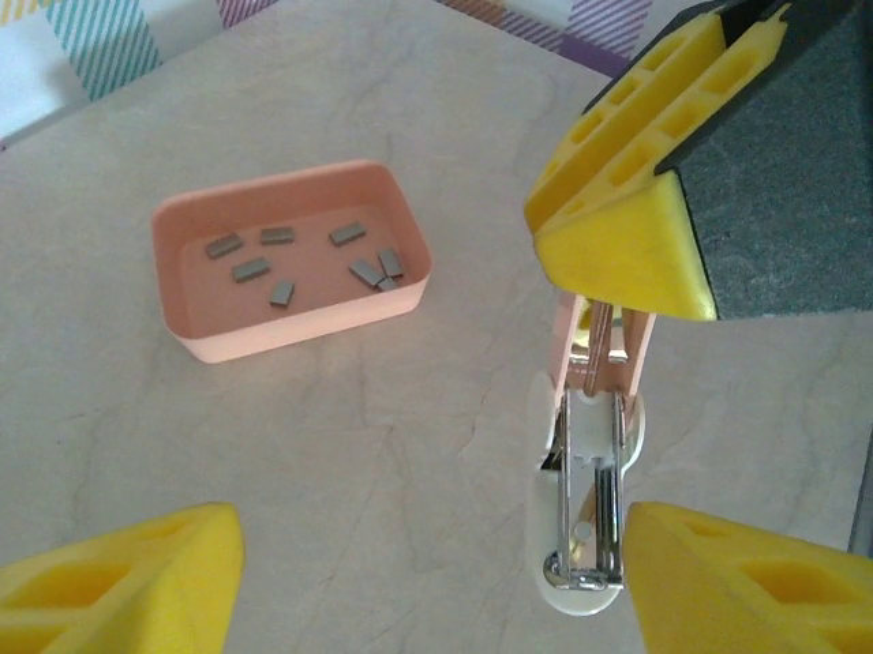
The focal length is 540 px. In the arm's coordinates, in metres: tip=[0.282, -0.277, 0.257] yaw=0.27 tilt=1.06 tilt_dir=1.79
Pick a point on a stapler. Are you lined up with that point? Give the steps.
Stapler: pixel (591, 463)
Spot straight below the gripper: (396, 643)
Error right in the image ≈ 0.047 m
Error up in the image ≈ 0.028 m
Image right, in the arm's axes = (cos(yaw), sin(yaw)) = (cos(0.27), sin(0.27)) = (0.964, 0.267)
Image up, in the arm's axes = (-sin(yaw), cos(yaw)) = (-0.267, 0.964)
Move = error right · image right + error up · image up = 0.047 · (0.964, 0.267) + 0.028 · (-0.267, 0.964) = (0.038, 0.040) m
Goal = tip + move = (0.282, -0.277) + (0.038, 0.040) = (0.320, -0.237) m
Distance to move = √(0.038² + 0.040²) = 0.055 m
Lined up (within 0.02 m)? 0.055 ≥ 0.02, so no
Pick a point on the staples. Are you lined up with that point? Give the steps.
Staples: pixel (248, 270)
Spot straight below the gripper: (396, 643)
Error right in the image ≈ -0.117 m
Error up in the image ≈ 0.244 m
Image right, in the arm's axes = (cos(yaw), sin(yaw)) = (cos(0.27), sin(0.27)) = (0.964, 0.267)
Image up, in the arm's axes = (-sin(yaw), cos(yaw)) = (-0.267, 0.964)
Move = error right · image right + error up · image up = -0.117 · (0.964, 0.267) + 0.244 · (-0.267, 0.964) = (-0.178, 0.204) m
Goal = tip + move = (0.282, -0.277) + (-0.178, 0.204) = (0.104, -0.073) m
Distance to move = √((-0.178)² + 0.204²) = 0.271 m
Lined up (within 0.02 m)? 0.271 ≥ 0.02, so no
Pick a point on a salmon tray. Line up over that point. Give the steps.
Salmon tray: pixel (295, 327)
Spot straight below the gripper: (396, 643)
Error right in the image ≈ -0.072 m
Error up in the image ≈ 0.181 m
Image right, in the arm's axes = (cos(yaw), sin(yaw)) = (cos(0.27), sin(0.27)) = (0.964, 0.267)
Image up, in the arm's axes = (-sin(yaw), cos(yaw)) = (-0.267, 0.964)
Move = error right · image right + error up · image up = -0.072 · (0.964, 0.267) + 0.181 · (-0.267, 0.964) = (-0.118, 0.155) m
Goal = tip + move = (0.282, -0.277) + (-0.118, 0.155) = (0.164, -0.122) m
Distance to move = √((-0.118)² + 0.155²) = 0.195 m
Lined up before moving (within 0.02 m)? 0.195 ≥ 0.02, so no
